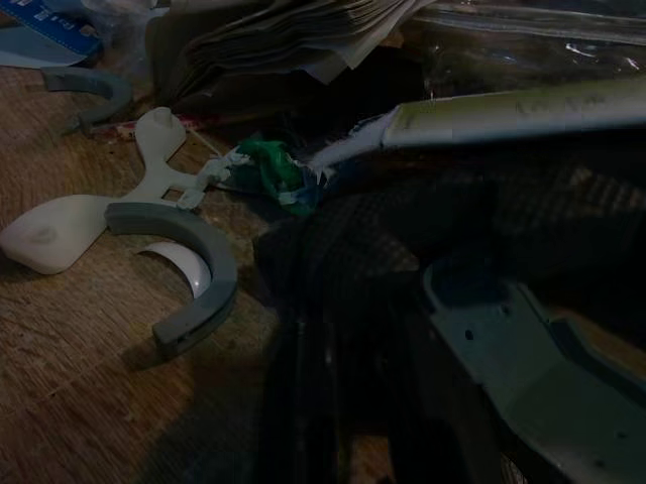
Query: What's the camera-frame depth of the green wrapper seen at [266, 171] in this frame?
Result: About 15.8 centimetres.
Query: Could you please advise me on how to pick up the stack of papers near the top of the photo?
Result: Hold it firmly so the sheets stay together.
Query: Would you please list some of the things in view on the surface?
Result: Grey curved pieces, a white plastic piece with rounded lobes, papers, crumpled green material, clear plastic.
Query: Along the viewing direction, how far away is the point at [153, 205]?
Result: About 17.0 centimetres.
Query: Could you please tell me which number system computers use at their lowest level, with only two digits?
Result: Binary.
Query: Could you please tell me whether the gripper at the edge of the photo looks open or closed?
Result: It's hard to tell; the area is very dark.
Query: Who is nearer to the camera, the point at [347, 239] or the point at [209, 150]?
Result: The point at [347, 239].
